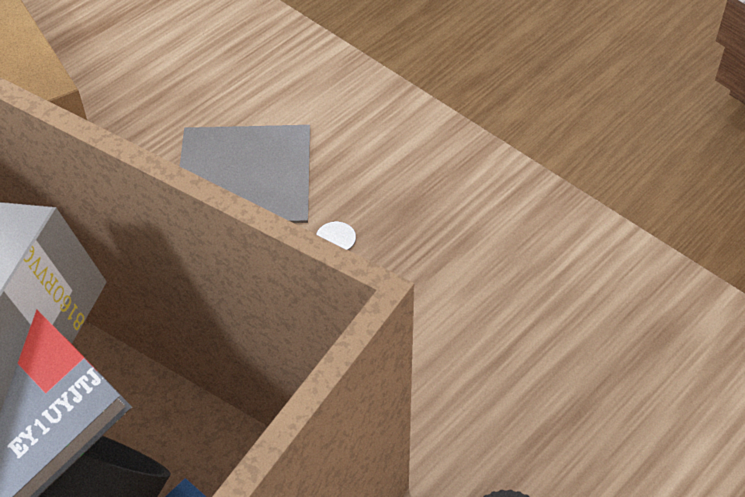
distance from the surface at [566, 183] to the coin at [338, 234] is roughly 0.146m
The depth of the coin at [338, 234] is 0.663m.
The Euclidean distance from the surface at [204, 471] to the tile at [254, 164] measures 0.214m.
